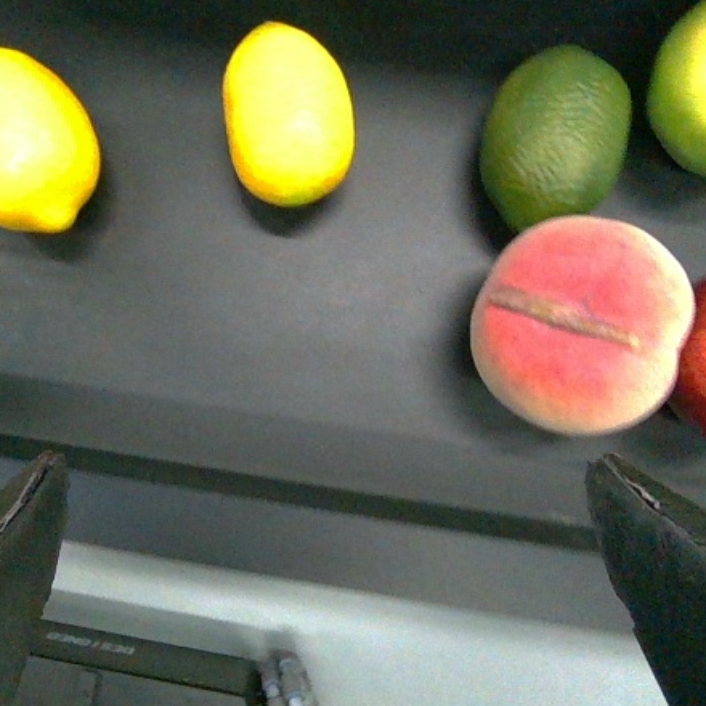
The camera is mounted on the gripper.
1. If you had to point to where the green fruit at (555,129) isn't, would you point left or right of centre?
left
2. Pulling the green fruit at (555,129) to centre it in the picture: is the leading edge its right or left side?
left
